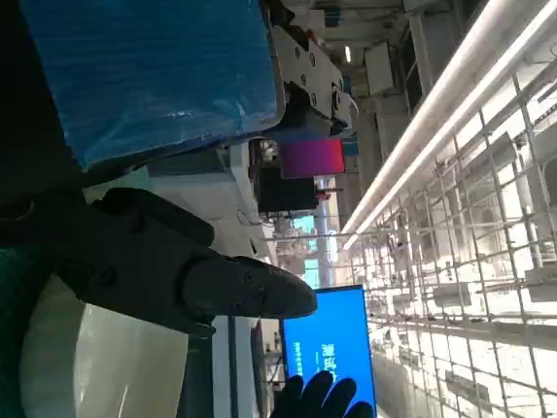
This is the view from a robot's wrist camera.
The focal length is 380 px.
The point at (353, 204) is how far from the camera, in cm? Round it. Its depth is about 579 centimeters.
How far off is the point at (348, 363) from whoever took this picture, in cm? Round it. Around 144 centimeters.
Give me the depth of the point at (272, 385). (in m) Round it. Roughly 1.51 meters.
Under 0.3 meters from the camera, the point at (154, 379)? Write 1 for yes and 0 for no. 0
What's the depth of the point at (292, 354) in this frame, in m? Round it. 1.46 meters, roughly.
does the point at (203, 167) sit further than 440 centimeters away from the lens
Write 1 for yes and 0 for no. 0
